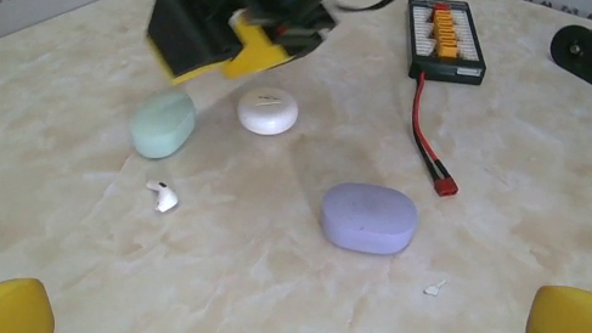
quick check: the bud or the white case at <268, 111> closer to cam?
the bud
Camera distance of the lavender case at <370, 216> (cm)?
about 29.1cm
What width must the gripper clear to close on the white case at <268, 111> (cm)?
about 4.9cm
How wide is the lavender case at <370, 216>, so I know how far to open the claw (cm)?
about 5.7cm
